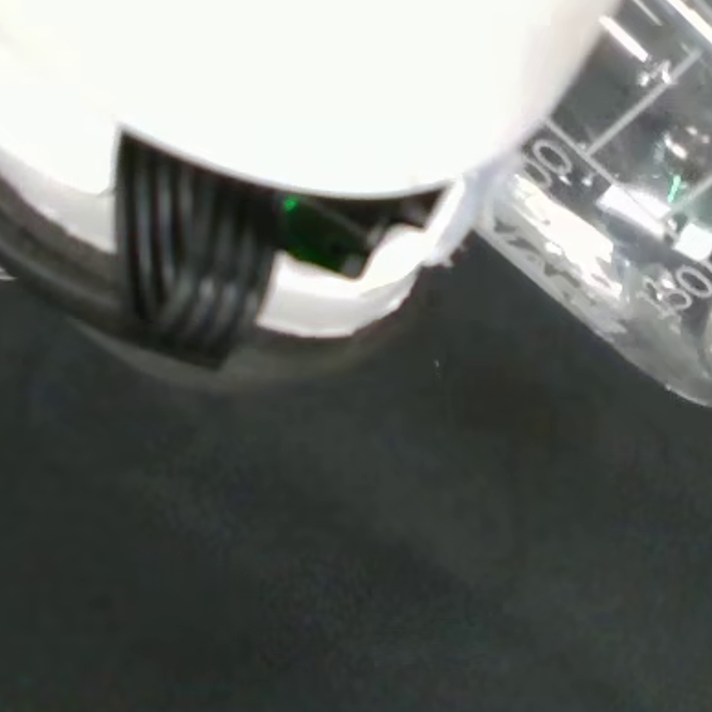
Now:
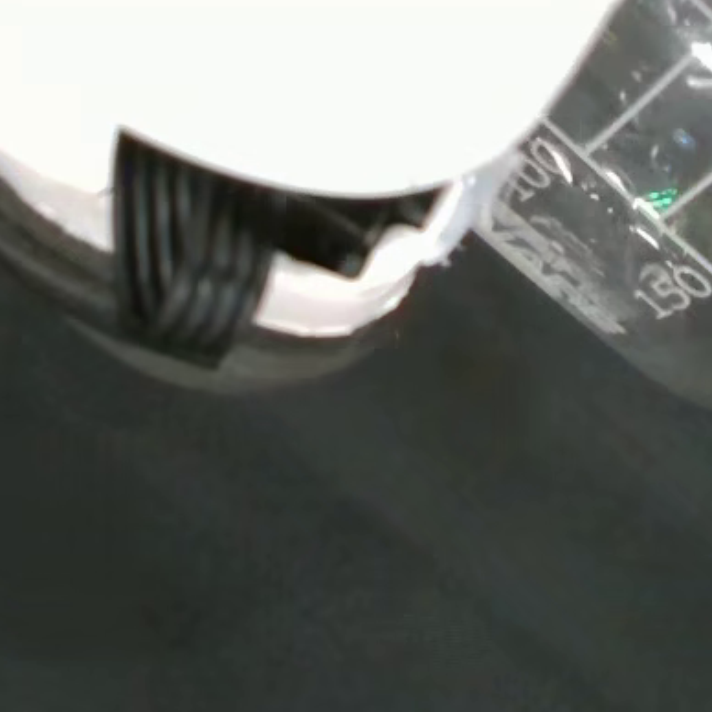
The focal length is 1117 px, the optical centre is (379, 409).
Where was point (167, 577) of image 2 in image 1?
[196, 630]
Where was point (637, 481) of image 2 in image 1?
out of view
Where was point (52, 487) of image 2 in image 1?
[66, 537]
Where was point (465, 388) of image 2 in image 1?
[516, 416]
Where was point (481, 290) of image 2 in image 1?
[526, 314]
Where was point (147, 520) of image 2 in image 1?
[171, 569]
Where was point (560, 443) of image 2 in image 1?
[630, 472]
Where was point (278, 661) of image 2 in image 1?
out of view
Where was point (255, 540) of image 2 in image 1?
[292, 588]
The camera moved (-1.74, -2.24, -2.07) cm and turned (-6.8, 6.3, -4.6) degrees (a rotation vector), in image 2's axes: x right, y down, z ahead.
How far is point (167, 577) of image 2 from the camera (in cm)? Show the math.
Match in image 1: (196, 630)
Lens distortion: small
Corrected for the turn = (196, 630) rotated by (6.8, -6.3, 4.6) degrees = (59, 478)
Disparity in x = 59 − 167 = -108 px
Pixels from centre = 59 − 379 = -320 px
Depth = (focal length × move right − pixels from centre × move ahead) / disparity = (1117 × (-1.74) − (-320) × (-2.07)) / (-108) = (-1943.58 − 662.4) / (-108) = -2605.98 / (-108) = 24.1 cm
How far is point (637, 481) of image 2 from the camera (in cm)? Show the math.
Match in image 1: out of view, so can't triangulate
Estimated depth ≈ 30.8 cm
